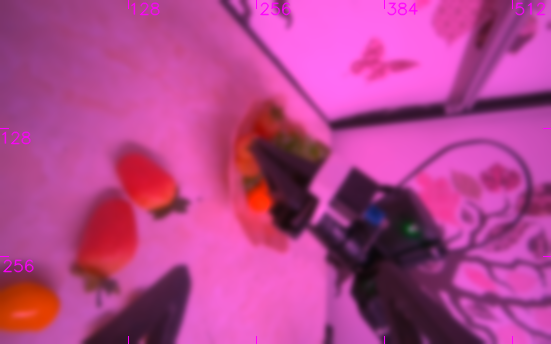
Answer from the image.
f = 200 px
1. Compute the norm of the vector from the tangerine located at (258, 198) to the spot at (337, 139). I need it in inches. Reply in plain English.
I get 24.8 inches.
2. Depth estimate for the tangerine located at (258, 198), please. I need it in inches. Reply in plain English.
The depth is 13.5 inches.
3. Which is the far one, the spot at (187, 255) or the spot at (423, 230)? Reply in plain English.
That's the spot at (187, 255).
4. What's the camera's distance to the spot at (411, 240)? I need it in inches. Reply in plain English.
Depth: 8.6 inches.
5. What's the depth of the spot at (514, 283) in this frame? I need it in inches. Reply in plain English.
21.4 inches.
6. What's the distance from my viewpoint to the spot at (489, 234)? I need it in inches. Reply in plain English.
I'd estimate 22.9 inches.
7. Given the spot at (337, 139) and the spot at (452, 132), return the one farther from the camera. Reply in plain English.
My answer is the spot at (337, 139).
